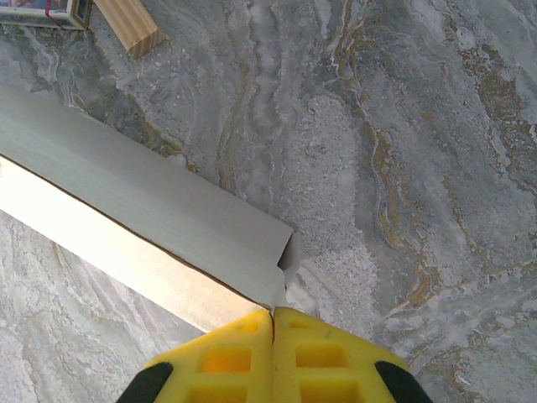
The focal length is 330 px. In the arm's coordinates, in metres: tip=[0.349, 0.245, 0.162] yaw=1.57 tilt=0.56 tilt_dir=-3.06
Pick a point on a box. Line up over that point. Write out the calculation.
Box: pixel (65, 14)
Spot straight below the gripper: (282, 273)
Error right in the image ≈ -0.157 m
Error up in the image ≈ 0.194 m
Image right, in the arm's axes = (cos(yaw), sin(yaw)) = (cos(1.57), sin(1.57)) = (0.001, 1.000)
Image up, in the arm's axes = (-sin(yaw), cos(yaw)) = (-1.000, 0.001)
Move = error right × image right + error up × image up = -0.157 × (0.001, 1.000) + 0.194 × (-1.000, 0.001) = (-0.194, -0.157) m
New position = tip + move = (0.349, 0.245) + (-0.194, -0.157) = (0.155, 0.088) m
Length of the move = √((-0.194)² + (-0.157)²) = 0.250 m
Lined up before the move (within 0.02 m)? 0.250 ≥ 0.02, so no
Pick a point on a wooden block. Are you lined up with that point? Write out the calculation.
Wooden block: pixel (127, 17)
Spot straight below the gripper: (282, 273)
Error right in the image ≈ -0.111 m
Error up in the image ≈ 0.192 m
Image right, in the arm's axes = (cos(yaw), sin(yaw)) = (cos(1.57), sin(1.57)) = (0.001, 1.000)
Image up, in the arm's axes = (-sin(yaw), cos(yaw)) = (-1.000, 0.001)
Move = error right × image right + error up × image up = -0.111 × (0.001, 1.000) + 0.192 × (-1.000, 0.001) = (-0.192, -0.111) m
New position = tip + move = (0.349, 0.245) + (-0.192, -0.111) = (0.157, 0.134) m
Length of the move = √((-0.192)² + (-0.111)²) = 0.222 m
Lined up (within 0.02 m)? 0.222 ≥ 0.02, so no
